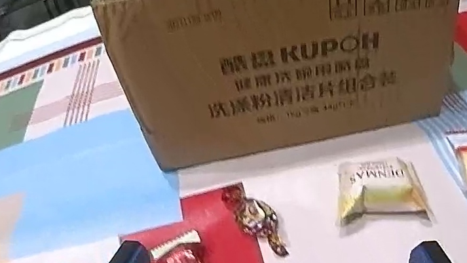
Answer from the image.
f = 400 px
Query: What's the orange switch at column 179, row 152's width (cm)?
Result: not in view
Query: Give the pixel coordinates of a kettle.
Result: not visible
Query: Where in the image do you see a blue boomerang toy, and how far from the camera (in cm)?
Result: can't see any blue boomerang toy
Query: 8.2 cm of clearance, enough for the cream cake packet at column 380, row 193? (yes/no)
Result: yes
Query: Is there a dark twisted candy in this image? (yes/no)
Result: yes
